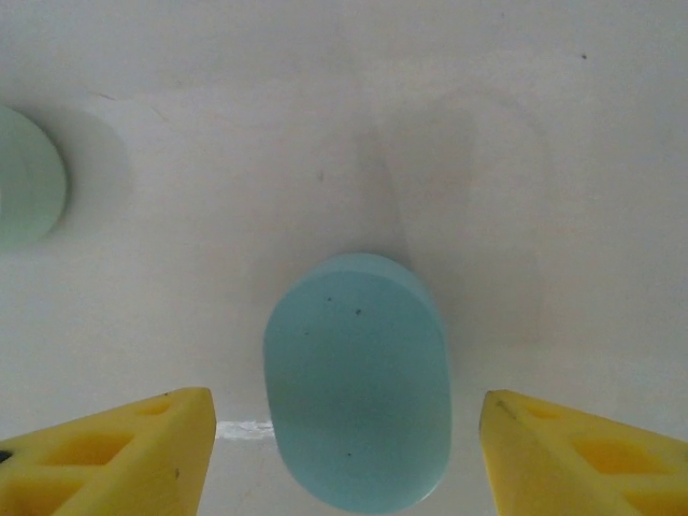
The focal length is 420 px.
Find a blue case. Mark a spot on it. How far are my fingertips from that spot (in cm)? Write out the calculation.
Where the fingertips would meet: at (348, 409), depth ~ 9.4 cm
Blue case: at (356, 377), depth ~ 8.6 cm
Forward = object depth - fingertip depth = 8.6 - 9.4 = -0.8 cm
Right of the fingertips ~ 0.2 cm
Down from the fingertips ~ -0.9 cm
Total distance = sqrt(forward**2 + right**2 + down**2) = sqrt((-0.8)**2 + 0.2**2 + (-0.9)**2) = 1.2 cm
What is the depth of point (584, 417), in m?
0.075
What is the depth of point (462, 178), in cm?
10.0
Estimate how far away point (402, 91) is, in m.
0.098
